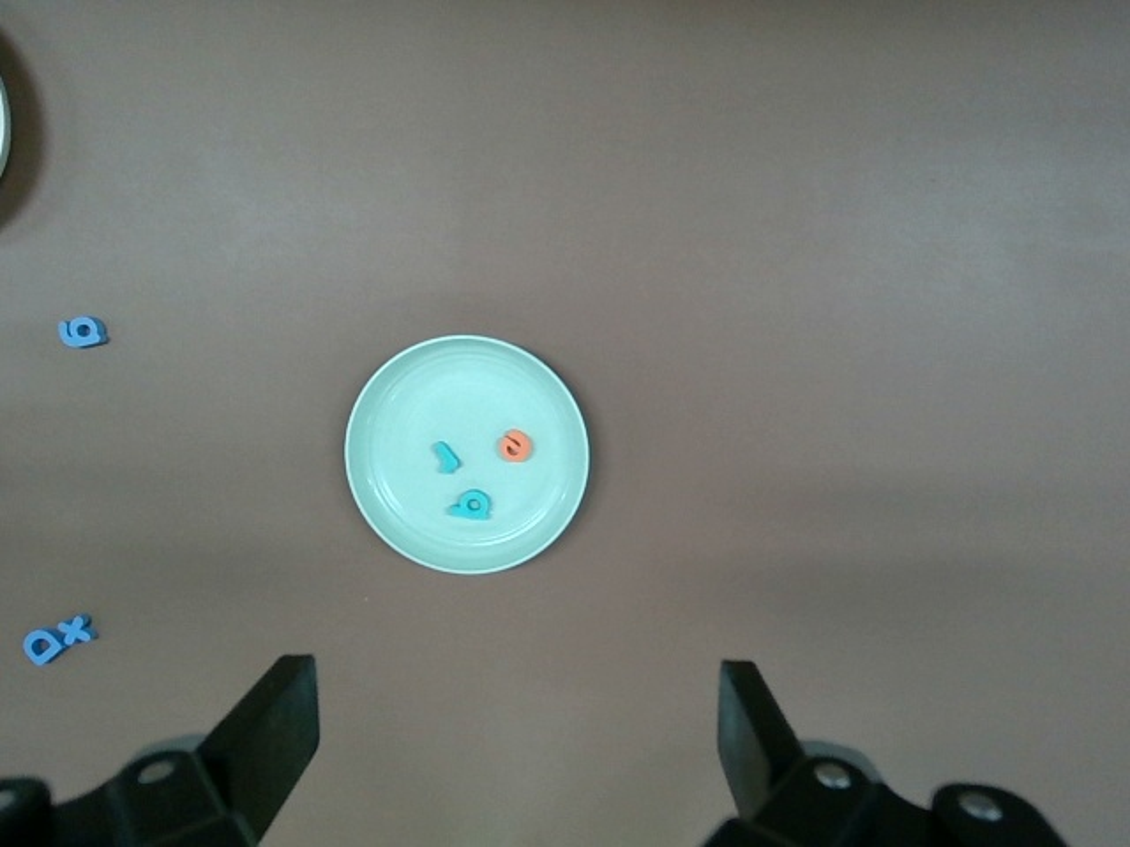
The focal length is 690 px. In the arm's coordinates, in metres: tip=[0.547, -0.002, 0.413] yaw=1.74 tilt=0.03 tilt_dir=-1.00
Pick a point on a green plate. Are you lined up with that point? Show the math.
Green plate: at (389, 477)
Where the gripper would land: (566, 435)
Offset right in the image ≈ -0.151 m
Offset up in the image ≈ -0.035 m
Image right, in the arm's axes = (cos(yaw), sin(yaw)) = (cos(1.74), sin(1.74)) = (-0.168, 0.986)
Image up, in the arm's axes = (-sin(yaw), cos(yaw)) = (-0.986, -0.168)
Move = offset right × image right + offset up × image up = -0.151 × (-0.168, 0.986) + (-0.035) × (-0.986, -0.168) = (0.060, -0.143) m
New position = tip + move = (0.547, -0.002) + (0.060, -0.143) = (0.607, -0.145) m
Length of the move = √(0.060² + (-0.143)²) = 0.155 m
Lined up (within 0.02 m)? 0.155 ≥ 0.02, so no
